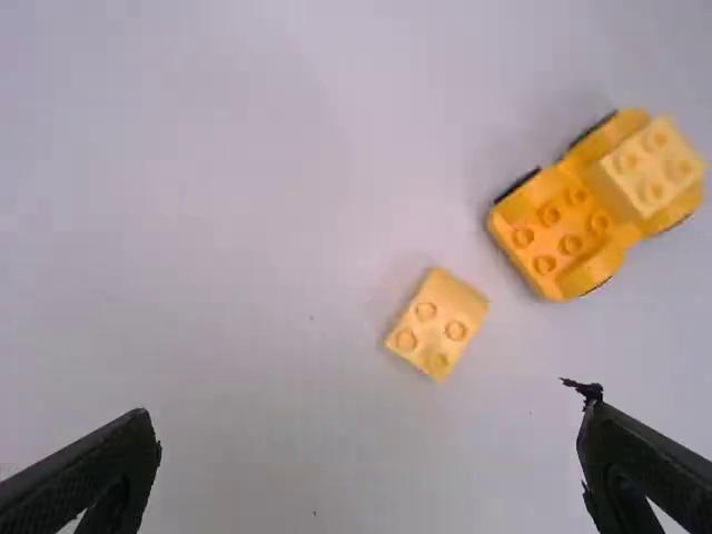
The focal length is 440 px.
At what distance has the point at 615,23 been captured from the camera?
234 millimetres

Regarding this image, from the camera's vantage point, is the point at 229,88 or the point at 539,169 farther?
the point at 229,88

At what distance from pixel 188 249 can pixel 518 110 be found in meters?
0.186

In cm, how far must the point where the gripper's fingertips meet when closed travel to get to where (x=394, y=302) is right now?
12.5

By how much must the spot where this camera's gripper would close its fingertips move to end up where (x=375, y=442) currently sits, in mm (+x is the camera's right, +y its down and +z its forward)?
(4, 49, 116)

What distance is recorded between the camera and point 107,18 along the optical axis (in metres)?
0.231

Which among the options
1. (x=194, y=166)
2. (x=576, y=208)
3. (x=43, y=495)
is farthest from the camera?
(x=194, y=166)

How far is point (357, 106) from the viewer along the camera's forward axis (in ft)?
0.745

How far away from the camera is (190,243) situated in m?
0.219

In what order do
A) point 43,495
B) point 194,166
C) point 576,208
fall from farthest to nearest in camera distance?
point 194,166 > point 576,208 > point 43,495

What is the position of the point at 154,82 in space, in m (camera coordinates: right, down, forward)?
(-0.112, -0.100, 0.227)

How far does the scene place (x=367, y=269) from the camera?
219 millimetres

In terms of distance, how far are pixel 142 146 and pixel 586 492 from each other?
0.928ft

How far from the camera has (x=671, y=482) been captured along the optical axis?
0.219ft

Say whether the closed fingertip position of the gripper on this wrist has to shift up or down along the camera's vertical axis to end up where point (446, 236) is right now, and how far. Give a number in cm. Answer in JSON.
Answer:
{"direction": "up", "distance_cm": 5.2}

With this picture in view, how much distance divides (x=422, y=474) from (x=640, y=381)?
118mm

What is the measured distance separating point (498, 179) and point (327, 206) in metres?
0.089

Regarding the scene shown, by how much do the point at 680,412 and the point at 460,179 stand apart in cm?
16.0

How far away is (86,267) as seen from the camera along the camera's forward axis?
21.7cm

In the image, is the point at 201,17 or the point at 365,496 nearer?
the point at 365,496

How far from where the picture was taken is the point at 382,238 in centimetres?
22.0

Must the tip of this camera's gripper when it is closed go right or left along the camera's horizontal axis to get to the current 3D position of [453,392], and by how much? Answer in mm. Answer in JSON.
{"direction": "right", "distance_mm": 43}

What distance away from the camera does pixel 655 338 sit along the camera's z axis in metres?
0.217

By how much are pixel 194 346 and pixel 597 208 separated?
7.99 inches

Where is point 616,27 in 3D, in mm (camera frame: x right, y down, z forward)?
(136, -133, 233)

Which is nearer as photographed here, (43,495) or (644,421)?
(43,495)

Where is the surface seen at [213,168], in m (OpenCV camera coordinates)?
(-0.079, -0.053, 0.223)
